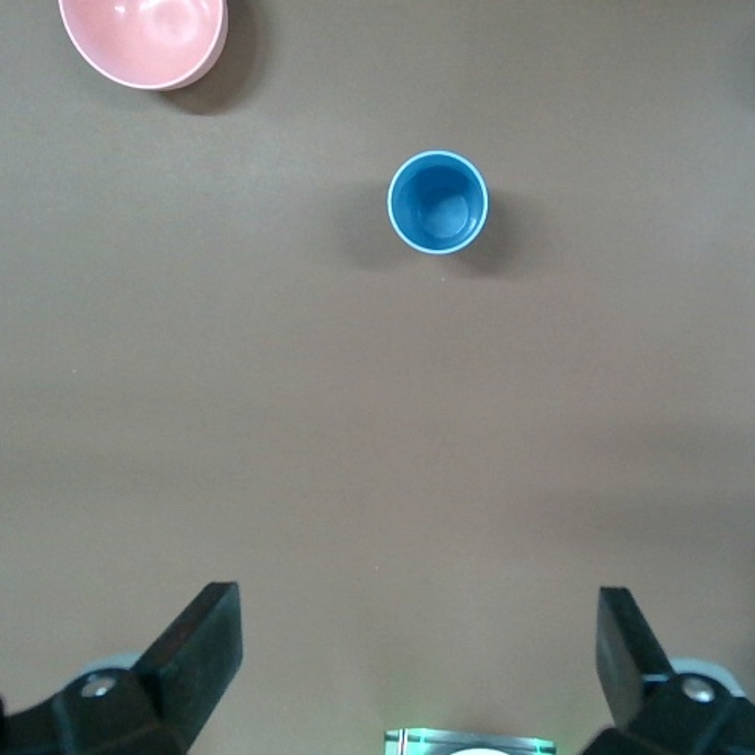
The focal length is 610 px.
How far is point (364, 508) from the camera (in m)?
0.64
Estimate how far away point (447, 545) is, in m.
0.65
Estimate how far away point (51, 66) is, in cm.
55.7
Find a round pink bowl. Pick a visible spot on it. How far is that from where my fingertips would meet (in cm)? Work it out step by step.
Where the fingertips would meet: at (424, 601), depth ≈ 16.4 cm
Round pink bowl: at (143, 38), depth ≈ 53.7 cm
Ahead = object depth - fingertip depth = 53.7 - 16.4 = 37.3 cm
Right of the fingertips ≈ -27.5 cm
Down from the fingertips ≈ -36.4 cm
Total distance = sqrt(ahead^2 + right^2 + down^2) = sqrt(37.3^2 + (-27.5)^2 + (-36.4)^2) = 58.9 cm
